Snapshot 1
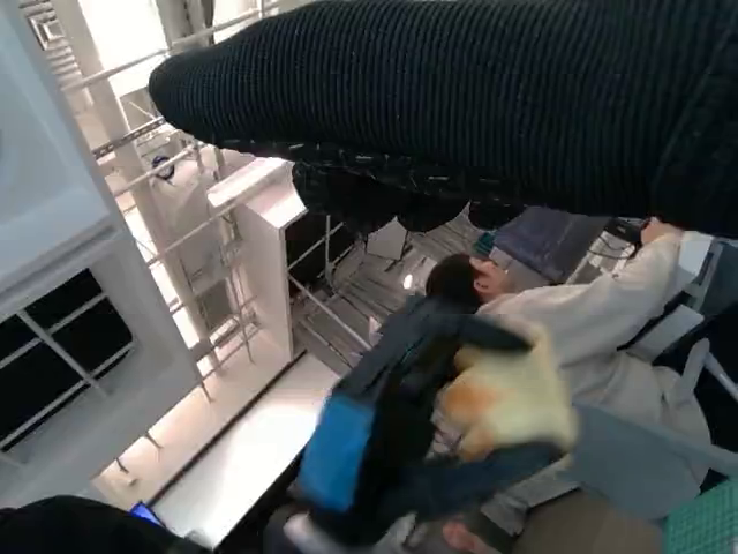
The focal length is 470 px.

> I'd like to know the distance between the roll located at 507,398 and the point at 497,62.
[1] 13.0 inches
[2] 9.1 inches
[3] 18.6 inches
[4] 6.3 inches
[4] 6.3 inches
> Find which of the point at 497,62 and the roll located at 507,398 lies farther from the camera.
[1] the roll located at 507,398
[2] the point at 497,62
[1] the roll located at 507,398
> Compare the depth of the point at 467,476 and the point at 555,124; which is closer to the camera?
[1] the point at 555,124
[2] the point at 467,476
[1] the point at 555,124
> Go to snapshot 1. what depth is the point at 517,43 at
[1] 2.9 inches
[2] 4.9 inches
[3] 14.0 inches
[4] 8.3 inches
[1] 2.9 inches
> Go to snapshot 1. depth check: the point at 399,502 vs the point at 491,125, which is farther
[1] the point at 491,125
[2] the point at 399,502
[2] the point at 399,502
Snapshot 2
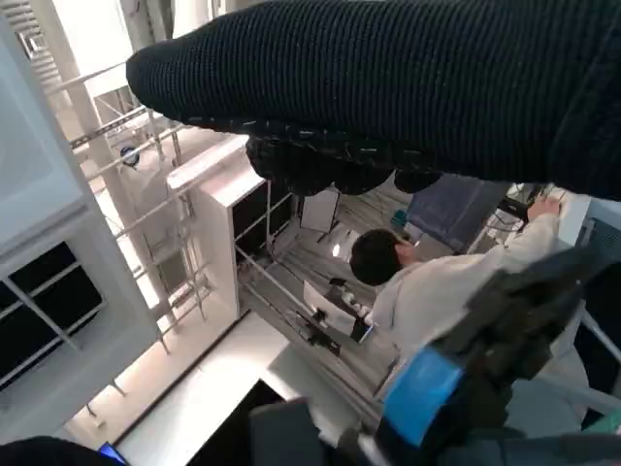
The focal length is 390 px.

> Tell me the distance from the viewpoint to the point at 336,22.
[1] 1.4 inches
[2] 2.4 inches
[2] 2.4 inches
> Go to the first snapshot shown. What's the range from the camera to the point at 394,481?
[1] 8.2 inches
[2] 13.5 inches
[1] 8.2 inches
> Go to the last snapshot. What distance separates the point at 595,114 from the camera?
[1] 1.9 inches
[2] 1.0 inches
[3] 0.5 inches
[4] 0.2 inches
[1] 1.9 inches
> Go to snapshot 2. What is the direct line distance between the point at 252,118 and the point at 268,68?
0.4 inches
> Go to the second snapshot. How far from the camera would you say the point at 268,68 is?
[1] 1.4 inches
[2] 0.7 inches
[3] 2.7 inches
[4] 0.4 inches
[3] 2.7 inches
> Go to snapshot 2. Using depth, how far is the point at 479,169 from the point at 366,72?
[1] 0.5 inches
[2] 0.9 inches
[2] 0.9 inches
